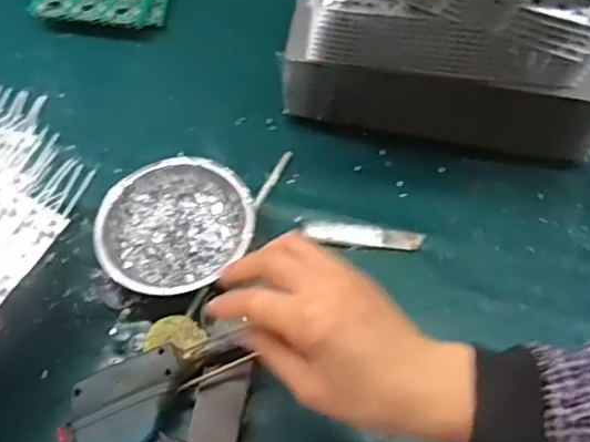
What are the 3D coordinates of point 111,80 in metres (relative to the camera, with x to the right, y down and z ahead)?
(-0.194, -0.149, 0.639)

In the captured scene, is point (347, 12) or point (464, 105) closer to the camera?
point (347, 12)

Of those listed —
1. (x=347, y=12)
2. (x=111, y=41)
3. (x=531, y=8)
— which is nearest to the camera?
(x=531, y=8)

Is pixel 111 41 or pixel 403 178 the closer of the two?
pixel 403 178

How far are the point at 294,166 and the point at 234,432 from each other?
24.3 cm

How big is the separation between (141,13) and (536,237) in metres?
0.458

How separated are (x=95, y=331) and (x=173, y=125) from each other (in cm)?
21.4

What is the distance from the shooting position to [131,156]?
1.926 feet

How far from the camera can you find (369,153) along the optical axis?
1.963 feet

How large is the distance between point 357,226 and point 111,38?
1.143ft

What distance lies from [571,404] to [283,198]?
310 mm

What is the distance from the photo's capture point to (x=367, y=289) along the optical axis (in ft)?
1.193

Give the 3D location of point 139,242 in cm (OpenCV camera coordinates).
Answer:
(-13.3, 1.7, 52.9)

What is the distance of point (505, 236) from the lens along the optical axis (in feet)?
1.833

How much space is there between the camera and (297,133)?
1.986 ft

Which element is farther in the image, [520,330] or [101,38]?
[101,38]

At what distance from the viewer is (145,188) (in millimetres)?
537

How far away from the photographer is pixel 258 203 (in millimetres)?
561

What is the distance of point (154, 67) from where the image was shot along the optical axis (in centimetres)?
64.7

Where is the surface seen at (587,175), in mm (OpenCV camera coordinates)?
(278, -45, 601)

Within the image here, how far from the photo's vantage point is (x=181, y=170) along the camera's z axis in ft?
1.788

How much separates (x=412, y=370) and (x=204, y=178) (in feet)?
0.912

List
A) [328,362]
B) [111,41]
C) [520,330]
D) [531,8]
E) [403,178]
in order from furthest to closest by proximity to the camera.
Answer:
[111,41], [403,178], [520,330], [531,8], [328,362]
